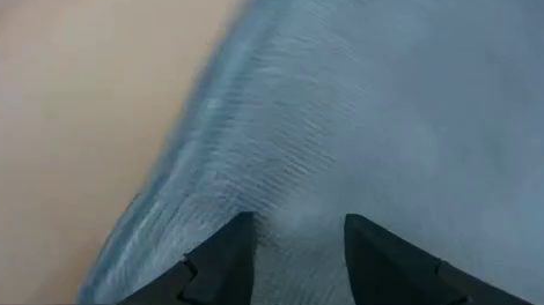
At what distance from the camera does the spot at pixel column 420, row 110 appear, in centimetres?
About 12.8cm.
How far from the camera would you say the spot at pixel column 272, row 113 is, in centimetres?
Depth: 11.5cm.
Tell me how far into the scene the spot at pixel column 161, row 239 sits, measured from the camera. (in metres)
0.104m.
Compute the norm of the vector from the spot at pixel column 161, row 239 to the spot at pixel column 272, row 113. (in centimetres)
roughly 4.9cm
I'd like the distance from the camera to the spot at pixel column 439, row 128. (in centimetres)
It's about 12.9cm away.
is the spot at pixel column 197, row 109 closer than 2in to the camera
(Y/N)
N
